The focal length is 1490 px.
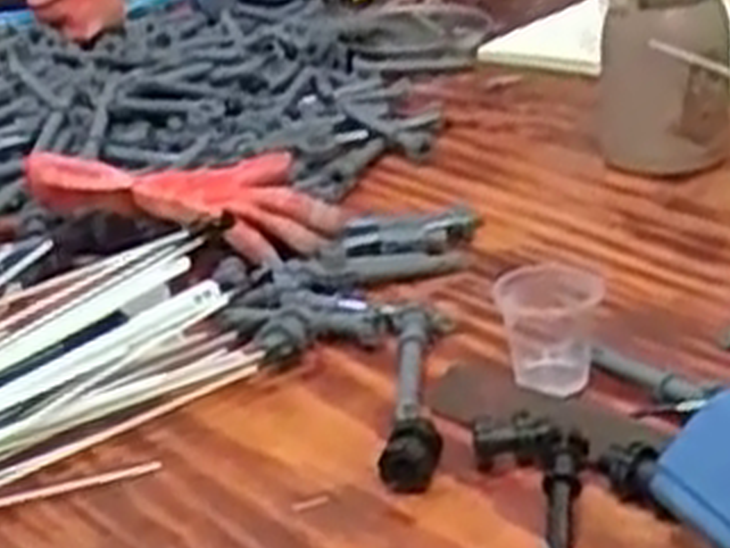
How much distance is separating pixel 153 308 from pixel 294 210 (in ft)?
0.613

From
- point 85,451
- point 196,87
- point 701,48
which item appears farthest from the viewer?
point 196,87

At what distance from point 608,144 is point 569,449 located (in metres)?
0.420

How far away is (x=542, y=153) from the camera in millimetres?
1079

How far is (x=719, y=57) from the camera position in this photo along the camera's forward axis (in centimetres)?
96.9

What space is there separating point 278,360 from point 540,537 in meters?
0.204

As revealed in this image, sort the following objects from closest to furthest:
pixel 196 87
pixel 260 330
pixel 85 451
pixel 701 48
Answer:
1. pixel 85 451
2. pixel 260 330
3. pixel 701 48
4. pixel 196 87

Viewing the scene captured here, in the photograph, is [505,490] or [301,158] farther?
[301,158]

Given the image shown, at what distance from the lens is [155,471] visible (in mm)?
697

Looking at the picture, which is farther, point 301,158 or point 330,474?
point 301,158

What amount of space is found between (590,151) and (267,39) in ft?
1.125

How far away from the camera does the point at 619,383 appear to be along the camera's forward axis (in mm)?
747

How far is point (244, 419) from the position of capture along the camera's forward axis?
0.740 metres

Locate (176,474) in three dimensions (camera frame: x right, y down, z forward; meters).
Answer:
(-0.089, 0.094, 0.695)

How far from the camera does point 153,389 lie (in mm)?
750

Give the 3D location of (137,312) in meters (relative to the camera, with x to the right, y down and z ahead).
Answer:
(-0.117, 0.020, 0.762)

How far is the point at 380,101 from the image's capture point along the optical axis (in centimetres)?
119.7

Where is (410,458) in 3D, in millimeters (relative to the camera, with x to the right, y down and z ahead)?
(20, 82, 666)

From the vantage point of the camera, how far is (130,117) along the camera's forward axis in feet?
3.615

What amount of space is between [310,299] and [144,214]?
156mm

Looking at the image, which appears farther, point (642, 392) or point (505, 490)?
point (642, 392)

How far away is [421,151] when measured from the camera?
107.9 cm

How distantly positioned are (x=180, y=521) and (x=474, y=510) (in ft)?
0.428
